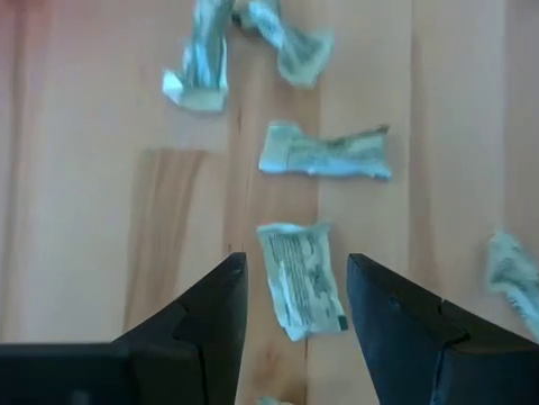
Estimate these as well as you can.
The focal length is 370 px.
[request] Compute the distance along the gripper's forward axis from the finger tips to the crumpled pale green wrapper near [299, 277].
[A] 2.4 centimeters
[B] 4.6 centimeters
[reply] B
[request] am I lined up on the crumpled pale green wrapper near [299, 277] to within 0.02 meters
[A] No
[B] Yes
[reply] A
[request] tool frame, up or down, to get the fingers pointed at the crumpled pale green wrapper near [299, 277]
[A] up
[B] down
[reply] B
